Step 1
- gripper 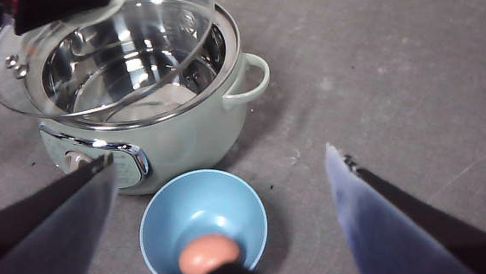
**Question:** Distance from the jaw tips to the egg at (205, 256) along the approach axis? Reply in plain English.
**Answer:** 17.0 centimetres forward.

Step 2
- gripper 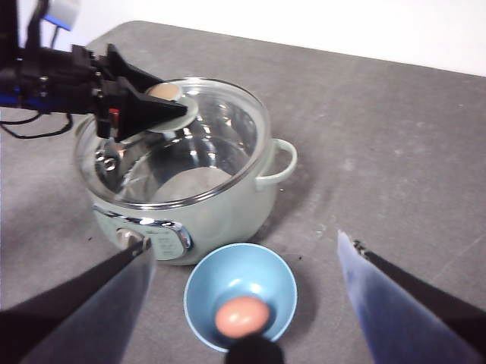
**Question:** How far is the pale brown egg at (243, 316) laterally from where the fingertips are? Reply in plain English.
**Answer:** Roughly 0.6 centimetres to the left for the pale brown egg at (243, 316).

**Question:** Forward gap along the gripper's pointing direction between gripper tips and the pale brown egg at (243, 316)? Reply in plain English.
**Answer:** That'd be 17.2 centimetres.

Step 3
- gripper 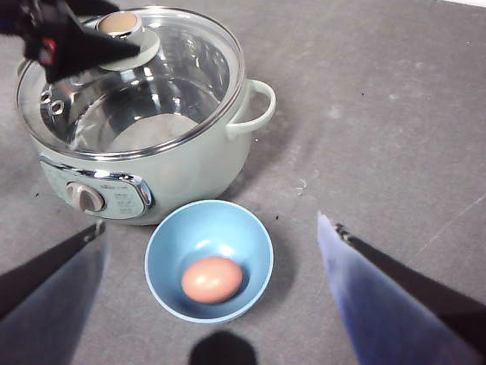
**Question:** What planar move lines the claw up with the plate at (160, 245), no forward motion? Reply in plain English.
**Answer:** About 5.6 centimetres to the left and 15.1 centimetres down.

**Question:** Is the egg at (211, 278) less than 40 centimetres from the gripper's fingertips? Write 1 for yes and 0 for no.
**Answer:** 1

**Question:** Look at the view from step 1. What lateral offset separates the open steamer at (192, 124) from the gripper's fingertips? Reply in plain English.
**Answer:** 3.0 centimetres to the left, approximately.

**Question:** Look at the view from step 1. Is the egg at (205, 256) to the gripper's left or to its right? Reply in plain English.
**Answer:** I'm going with left.

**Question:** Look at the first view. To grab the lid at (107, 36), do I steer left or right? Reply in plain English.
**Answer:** Left!

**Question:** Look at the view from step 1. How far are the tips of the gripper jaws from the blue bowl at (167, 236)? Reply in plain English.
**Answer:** Around 29.9 centimetres to the blue bowl at (167, 236).

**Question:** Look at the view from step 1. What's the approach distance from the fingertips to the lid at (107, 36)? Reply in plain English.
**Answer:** Around 36.6 centimetres forward.

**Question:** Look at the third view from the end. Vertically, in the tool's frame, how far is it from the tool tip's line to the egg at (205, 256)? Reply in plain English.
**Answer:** The egg at (205, 256) is 20.8 centimetres down.

